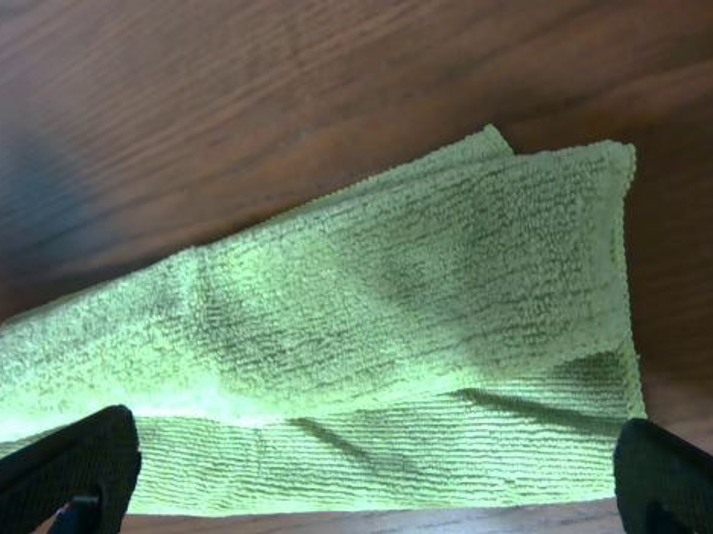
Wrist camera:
gripper advance to level with the green cloth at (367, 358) (metres): 0.054
sideways alignment to the green cloth (metres; positive means right): -0.002
